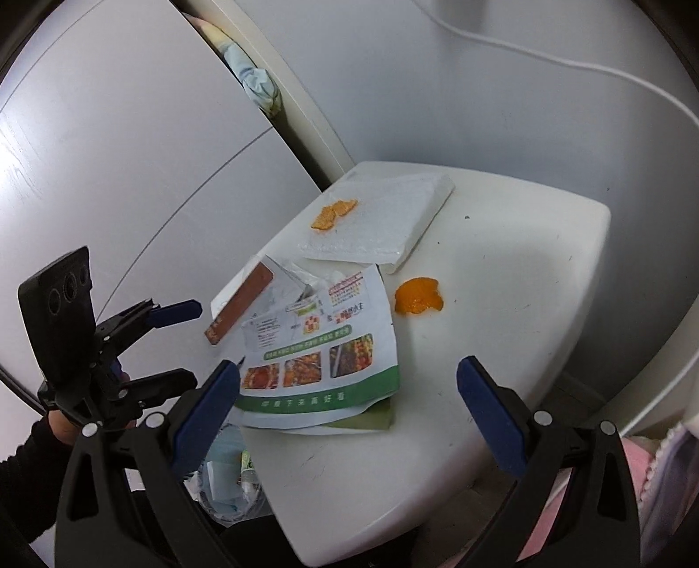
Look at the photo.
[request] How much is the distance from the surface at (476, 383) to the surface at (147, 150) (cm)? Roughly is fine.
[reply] 53 centimeters
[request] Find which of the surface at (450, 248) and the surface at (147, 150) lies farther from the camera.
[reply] the surface at (147, 150)
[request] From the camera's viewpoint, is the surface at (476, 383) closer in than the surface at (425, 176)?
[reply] yes
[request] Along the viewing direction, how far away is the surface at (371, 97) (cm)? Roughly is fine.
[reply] 31 centimeters
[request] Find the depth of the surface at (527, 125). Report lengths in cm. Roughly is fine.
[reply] 18 centimeters
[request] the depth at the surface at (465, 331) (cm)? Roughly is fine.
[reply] 16 centimeters
